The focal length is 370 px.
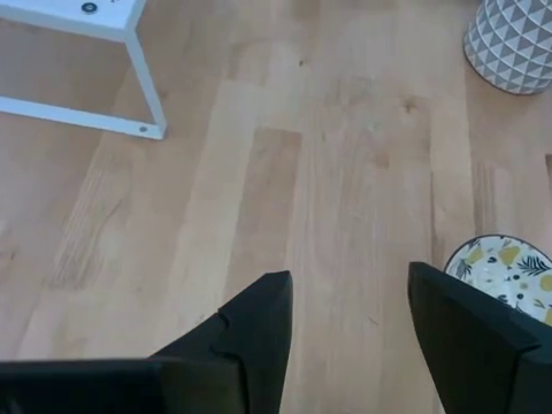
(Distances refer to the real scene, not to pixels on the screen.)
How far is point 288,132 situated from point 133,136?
147 millimetres

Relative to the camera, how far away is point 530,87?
0.410 meters

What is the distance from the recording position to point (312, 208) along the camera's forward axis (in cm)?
35.1

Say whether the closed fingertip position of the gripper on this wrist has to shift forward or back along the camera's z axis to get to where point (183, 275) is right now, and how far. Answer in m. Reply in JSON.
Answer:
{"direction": "forward", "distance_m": 0.211}

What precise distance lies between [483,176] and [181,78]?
1.098ft

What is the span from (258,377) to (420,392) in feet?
0.932

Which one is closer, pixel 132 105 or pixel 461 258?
pixel 461 258

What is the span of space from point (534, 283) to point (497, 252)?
0.044 m

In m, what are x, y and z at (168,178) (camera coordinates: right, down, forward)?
(-0.097, -0.026, 0.352)

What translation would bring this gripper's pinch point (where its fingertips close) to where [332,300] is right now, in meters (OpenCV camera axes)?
(0.029, 0.061, 0.211)

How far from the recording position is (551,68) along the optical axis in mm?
379

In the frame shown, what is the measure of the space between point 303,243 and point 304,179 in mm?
64

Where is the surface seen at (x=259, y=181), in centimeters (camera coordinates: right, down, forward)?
(-1.5, -2.5, 35.8)

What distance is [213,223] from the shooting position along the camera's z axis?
1.111ft

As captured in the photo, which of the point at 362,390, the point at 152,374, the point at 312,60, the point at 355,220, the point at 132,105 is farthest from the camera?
the point at 312,60

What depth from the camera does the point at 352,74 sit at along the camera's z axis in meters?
0.417

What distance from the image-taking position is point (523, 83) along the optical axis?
40.4cm

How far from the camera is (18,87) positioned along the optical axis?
376mm

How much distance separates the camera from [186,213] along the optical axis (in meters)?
0.341

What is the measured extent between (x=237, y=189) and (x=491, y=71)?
0.327 metres

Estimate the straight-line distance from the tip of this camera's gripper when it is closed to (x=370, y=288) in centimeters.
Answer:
23.2

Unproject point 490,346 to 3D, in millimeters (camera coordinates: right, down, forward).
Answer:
(37, 24, 61)

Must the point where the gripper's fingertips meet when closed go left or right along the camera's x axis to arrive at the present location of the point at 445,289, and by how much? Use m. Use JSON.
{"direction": "right", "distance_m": 0.018}

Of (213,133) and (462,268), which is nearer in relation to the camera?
(462,268)

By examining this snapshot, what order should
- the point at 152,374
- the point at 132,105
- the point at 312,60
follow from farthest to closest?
the point at 312,60, the point at 132,105, the point at 152,374

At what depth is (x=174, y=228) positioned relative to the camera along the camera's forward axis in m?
0.334
